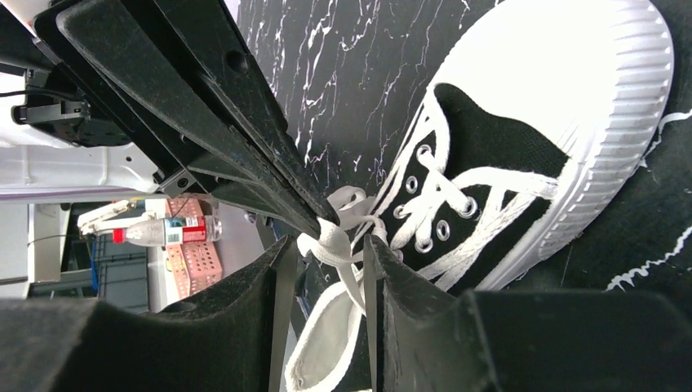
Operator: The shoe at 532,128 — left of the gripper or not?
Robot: No.
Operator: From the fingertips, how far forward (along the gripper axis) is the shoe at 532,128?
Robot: 0.013 m.
